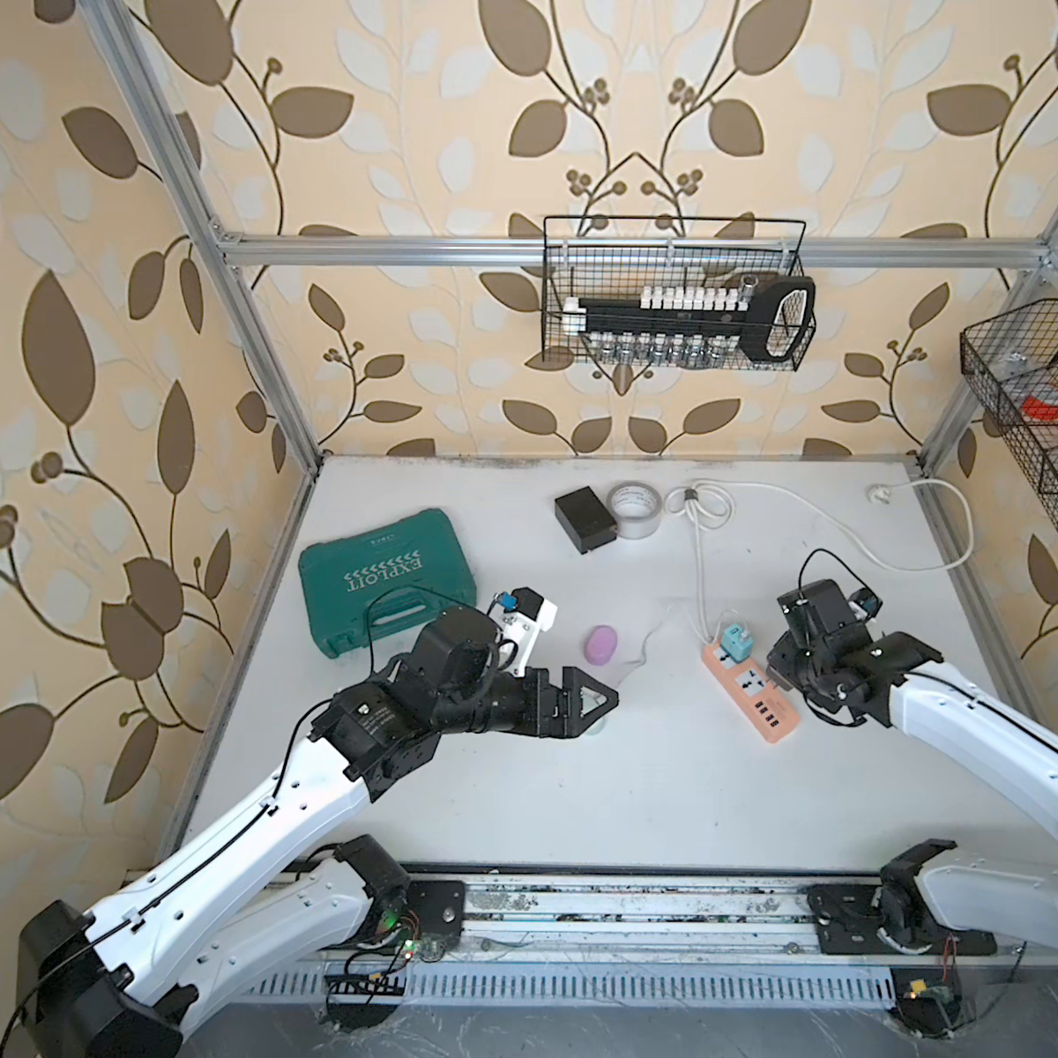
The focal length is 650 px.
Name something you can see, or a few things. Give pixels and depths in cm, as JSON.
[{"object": "white charging cable", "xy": [676, 621], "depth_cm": 99.8}, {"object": "white power strip cable", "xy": [877, 495], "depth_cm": 114.5}, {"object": "clear tape roll", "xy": [637, 507], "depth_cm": 114.8}, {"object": "black box", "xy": [591, 525], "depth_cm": 107.9}]
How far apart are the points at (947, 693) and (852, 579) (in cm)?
21.4
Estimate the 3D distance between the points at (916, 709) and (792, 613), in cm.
16.2
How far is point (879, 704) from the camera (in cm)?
58.9
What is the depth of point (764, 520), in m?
1.130
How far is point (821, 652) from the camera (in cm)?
65.3
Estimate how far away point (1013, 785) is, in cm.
49.2
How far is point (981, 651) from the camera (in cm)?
97.9
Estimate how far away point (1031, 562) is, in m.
1.007
